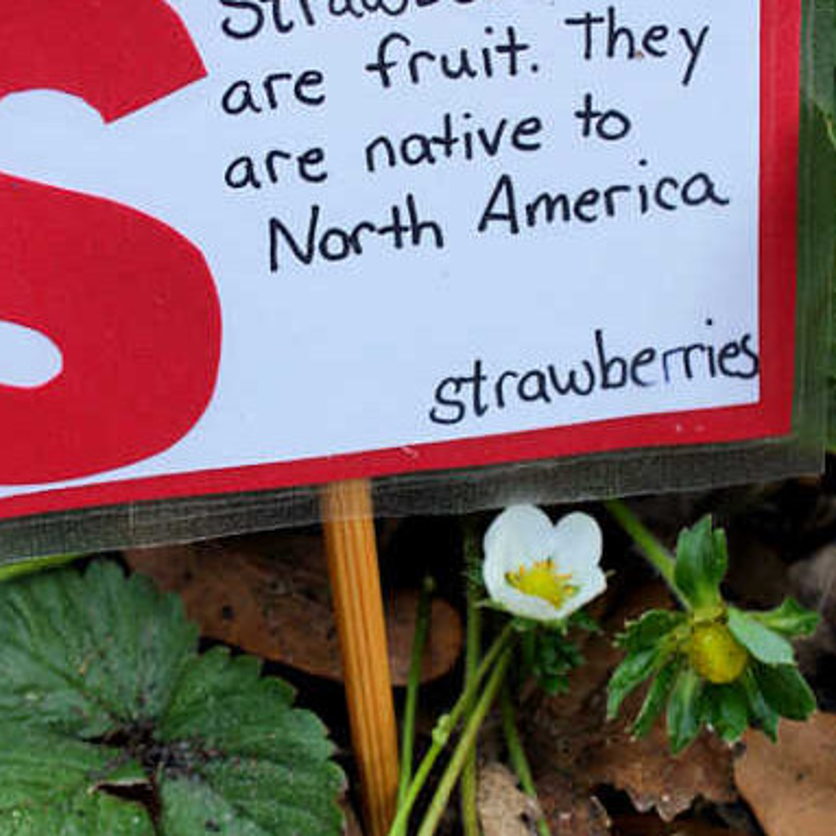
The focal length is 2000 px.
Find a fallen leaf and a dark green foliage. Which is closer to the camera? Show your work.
Fallen leaf: pixel (289, 603), depth ≈ 43.9 cm
Dark green foliage: pixel (51, 786), depth ≈ 39.6 cm
Comparison: 39.6 < 43.9
Closer: dark green foliage
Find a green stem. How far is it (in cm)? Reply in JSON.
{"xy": [468, 769], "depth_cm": 40.4}
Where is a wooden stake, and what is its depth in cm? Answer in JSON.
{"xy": [365, 647], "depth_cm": 40.3}
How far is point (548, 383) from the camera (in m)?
0.393
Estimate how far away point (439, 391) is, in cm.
39.0
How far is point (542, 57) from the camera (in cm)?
37.6
